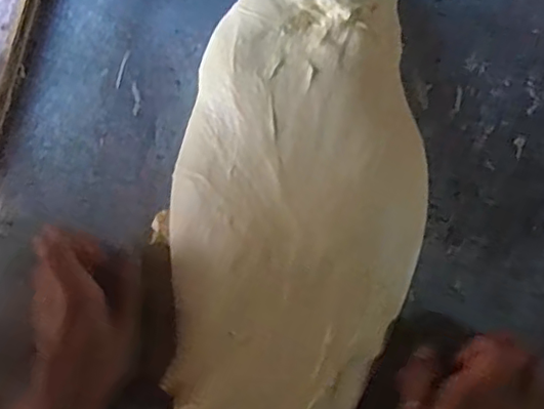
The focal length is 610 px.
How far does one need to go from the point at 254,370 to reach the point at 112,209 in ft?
0.549

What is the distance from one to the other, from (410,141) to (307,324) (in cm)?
15.2

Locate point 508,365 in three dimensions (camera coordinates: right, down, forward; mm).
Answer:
(154, 105, 422)

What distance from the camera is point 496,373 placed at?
41.9 cm

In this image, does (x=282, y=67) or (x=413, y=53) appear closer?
(x=282, y=67)

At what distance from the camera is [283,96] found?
0.442 m

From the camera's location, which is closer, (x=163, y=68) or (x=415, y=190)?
(x=415, y=190)

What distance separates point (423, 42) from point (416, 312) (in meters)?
0.215

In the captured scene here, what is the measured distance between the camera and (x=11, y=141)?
487 mm

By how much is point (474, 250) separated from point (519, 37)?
0.176 m

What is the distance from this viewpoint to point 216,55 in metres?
0.466

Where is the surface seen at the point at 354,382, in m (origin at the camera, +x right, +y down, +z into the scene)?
(0.057, 0.125, 0.441)

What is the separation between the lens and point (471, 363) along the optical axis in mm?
421

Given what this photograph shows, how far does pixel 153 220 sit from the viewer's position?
47.3 centimetres

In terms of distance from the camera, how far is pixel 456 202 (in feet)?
1.597

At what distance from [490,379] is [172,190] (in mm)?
257

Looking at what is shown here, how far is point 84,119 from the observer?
488 millimetres

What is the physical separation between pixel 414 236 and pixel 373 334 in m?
0.076

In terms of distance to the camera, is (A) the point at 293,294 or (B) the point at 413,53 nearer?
(A) the point at 293,294

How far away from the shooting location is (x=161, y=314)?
456 mm

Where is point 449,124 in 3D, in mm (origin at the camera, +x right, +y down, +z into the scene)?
(140, -64, 495)
